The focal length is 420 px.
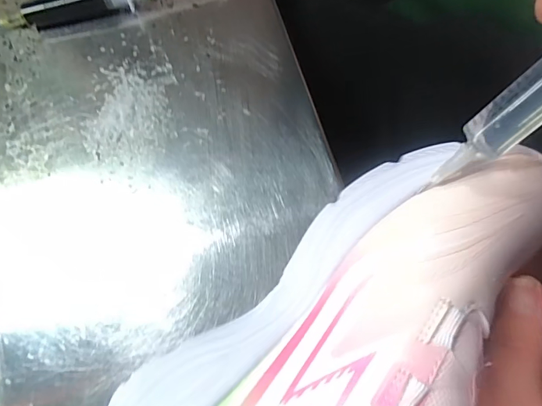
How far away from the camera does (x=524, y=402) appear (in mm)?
175

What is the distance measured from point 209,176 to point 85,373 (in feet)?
0.460

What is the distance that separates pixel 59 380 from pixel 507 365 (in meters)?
0.238

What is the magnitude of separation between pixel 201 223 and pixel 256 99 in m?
0.095

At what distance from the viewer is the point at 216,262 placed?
10.43 inches

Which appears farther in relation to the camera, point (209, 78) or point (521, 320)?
point (209, 78)

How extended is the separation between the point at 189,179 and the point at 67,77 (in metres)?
0.119

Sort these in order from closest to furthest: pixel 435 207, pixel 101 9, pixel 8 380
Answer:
pixel 435 207 → pixel 8 380 → pixel 101 9

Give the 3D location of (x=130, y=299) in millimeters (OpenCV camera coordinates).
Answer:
(-87, 60, 260)

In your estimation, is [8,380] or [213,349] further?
[8,380]

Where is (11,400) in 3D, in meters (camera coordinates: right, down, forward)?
(-0.152, 0.116, 0.246)

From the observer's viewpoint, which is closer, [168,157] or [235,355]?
[235,355]

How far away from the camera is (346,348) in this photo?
0.149 m

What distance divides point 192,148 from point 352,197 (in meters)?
0.140

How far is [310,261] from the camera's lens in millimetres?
183

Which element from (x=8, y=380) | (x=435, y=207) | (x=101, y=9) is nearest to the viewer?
(x=435, y=207)

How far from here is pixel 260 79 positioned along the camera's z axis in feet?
0.977

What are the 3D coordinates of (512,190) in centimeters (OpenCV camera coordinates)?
(9.2, -0.5, 16.0)

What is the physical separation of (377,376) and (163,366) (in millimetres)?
96

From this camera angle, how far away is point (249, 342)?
0.178 m

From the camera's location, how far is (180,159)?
0.281 metres

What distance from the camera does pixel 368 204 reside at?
176mm

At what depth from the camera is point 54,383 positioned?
0.248 meters
